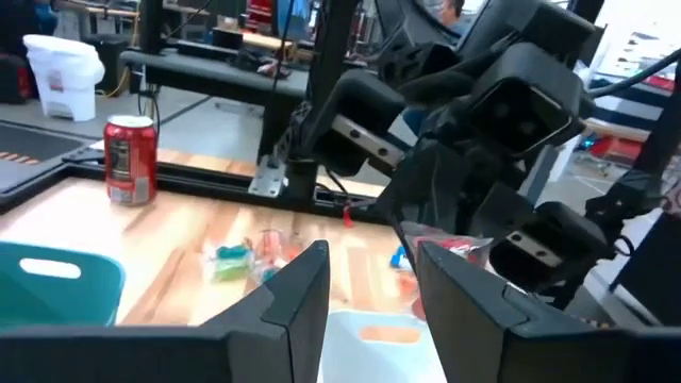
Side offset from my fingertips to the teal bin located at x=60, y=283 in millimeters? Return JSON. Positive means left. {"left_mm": 255}
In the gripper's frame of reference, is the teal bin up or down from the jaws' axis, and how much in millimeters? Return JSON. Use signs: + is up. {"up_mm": -117}
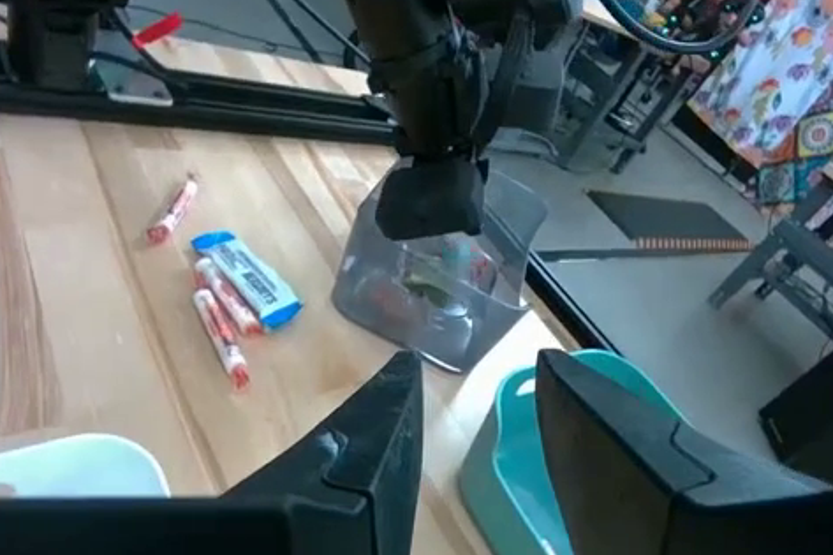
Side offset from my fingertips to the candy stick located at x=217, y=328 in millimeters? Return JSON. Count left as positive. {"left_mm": 148}
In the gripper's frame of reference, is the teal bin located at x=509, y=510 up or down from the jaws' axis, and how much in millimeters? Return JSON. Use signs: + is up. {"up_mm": -167}
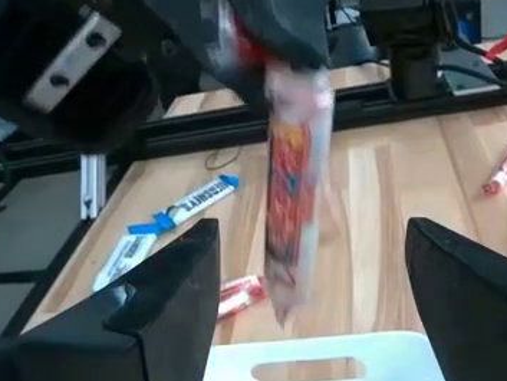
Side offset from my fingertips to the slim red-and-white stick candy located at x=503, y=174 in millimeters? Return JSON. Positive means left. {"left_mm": -178}
